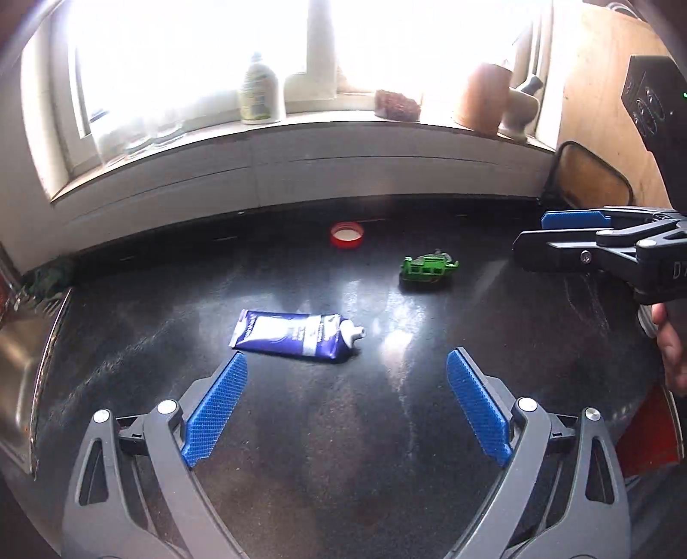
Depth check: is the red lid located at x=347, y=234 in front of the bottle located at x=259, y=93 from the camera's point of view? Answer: no
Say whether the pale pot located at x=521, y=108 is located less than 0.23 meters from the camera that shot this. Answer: no
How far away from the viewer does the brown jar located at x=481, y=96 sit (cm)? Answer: 33 centimeters or so.
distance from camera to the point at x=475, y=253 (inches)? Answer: That's 16 inches.
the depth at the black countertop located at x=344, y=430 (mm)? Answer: The camera is 222 millimeters from the black countertop located at x=344, y=430.
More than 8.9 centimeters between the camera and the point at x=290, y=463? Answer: yes
